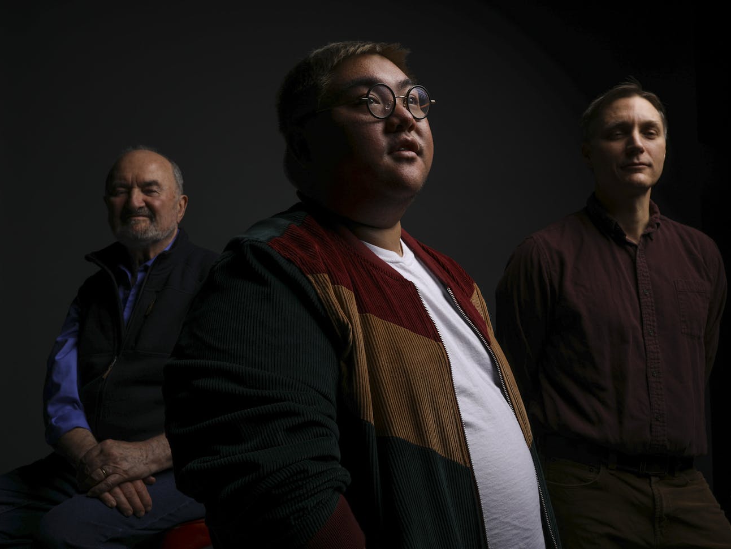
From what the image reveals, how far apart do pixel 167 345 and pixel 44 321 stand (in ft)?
4.34

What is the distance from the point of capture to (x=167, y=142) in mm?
3096

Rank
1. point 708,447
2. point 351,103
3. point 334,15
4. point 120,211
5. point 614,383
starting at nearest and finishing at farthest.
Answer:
point 351,103, point 614,383, point 120,211, point 708,447, point 334,15

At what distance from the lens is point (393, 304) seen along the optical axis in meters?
1.00

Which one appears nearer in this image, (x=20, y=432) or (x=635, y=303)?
(x=635, y=303)

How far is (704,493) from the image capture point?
1.71 metres

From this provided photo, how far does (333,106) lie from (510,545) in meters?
0.75

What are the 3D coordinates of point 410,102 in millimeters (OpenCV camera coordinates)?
(77, -297, 1133)

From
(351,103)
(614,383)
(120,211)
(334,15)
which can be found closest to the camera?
(351,103)

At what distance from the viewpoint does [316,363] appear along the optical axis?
2.85ft

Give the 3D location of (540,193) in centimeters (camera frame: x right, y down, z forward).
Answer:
(86, -40, 321)

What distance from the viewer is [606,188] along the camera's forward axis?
1.88 metres

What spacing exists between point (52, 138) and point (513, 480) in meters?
2.79

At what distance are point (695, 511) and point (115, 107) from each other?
2826 mm

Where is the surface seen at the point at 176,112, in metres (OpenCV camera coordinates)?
(-0.89, -0.76, 3.13)

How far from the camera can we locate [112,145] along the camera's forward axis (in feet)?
10.1

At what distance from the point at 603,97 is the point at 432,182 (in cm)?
130

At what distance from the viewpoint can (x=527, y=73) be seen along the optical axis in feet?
10.5

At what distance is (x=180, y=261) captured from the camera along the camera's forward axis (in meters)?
2.20

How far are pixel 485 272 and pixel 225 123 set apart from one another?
4.70 feet

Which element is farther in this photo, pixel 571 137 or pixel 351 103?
pixel 571 137

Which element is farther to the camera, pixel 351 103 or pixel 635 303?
pixel 635 303

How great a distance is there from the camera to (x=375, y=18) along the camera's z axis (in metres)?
3.21
